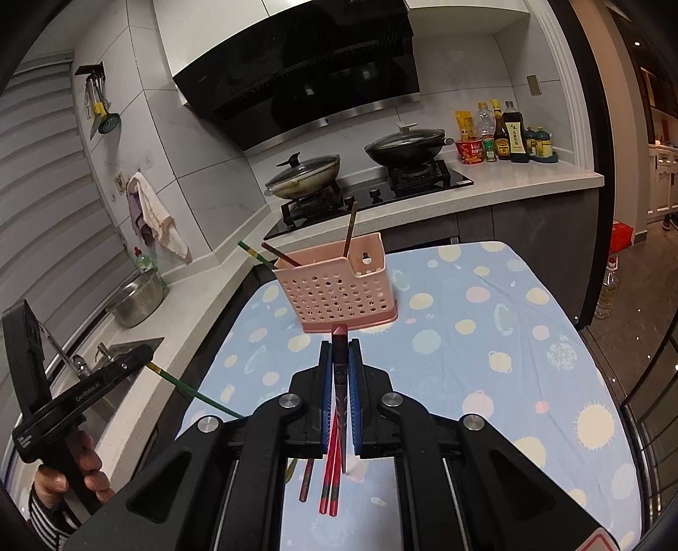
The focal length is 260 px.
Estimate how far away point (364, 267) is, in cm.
46.7
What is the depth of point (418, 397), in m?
0.312
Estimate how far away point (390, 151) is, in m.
0.815
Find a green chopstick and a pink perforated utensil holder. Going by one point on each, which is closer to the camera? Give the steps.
Green chopstick: at (151, 366), depth: about 19.4 cm
Pink perforated utensil holder: at (333, 289), depth: about 43.4 cm
Compare the depths: 19.4 < 43.4
Answer: green chopstick
